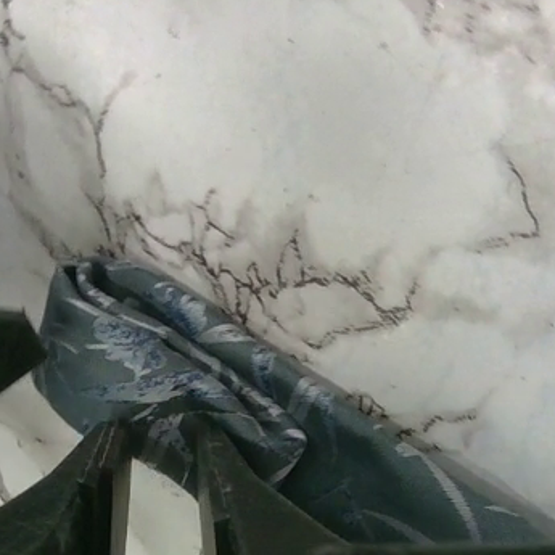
Where along the depth axis is the fabric at (145, 353), counting from the camera? No need to be exact. Spell it out. Answer: Fifteen centimetres.
